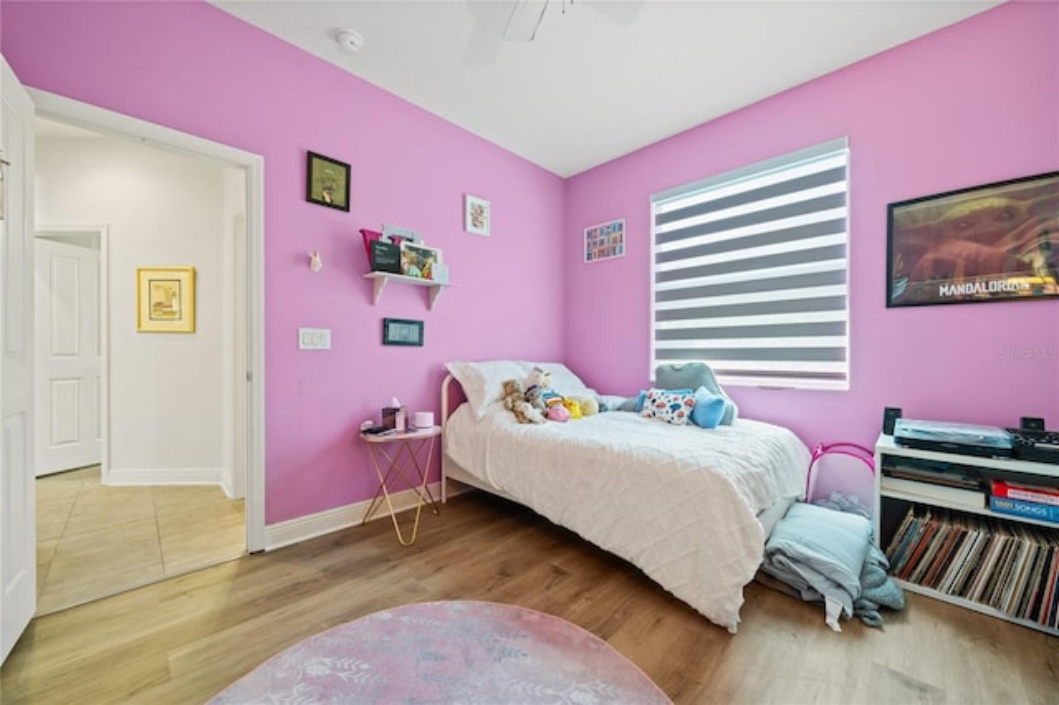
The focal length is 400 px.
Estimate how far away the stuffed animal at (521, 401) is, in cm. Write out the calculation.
Opposite edges: (504, 381), (535, 424)
Physical size ≈ 35.0 cm
Apparent size = √((535 - 504)² + (424 - 381)²) = 53 px
Distance = focal length · physical size / apparent size = 400 · 35.0 / 53 = 264.2 cm
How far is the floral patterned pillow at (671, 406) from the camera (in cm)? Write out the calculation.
Opposite edges: (643, 400), (692, 410)
Physical size ≈ 32.2 cm
Apparent size = √((692 - 643)² + (410 - 400)²) = 50 px
Distance = focal length · physical size / apparent size = 400 · 32.2 / 50 = 257.6 cm
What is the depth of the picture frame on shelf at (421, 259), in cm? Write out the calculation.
Opposite edges: (400, 261), (443, 261)
Physical size ≈ 27.8 cm
Apparent size = 443 - 400 = 43 px
Distance = focal length · physical size / apparent size = 400 · 27.8 / 43 = 258.6 cm
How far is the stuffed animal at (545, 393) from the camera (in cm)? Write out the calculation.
Opposite edges: (531, 370), (559, 400)
Physical size ≈ 28.6 cm
Apparent size = √((559 - 531)² + (400 - 370)²) = 41 px
Distance = focal length · physical size / apparent size = 400 · 28.6 / 41 = 279.0 cm
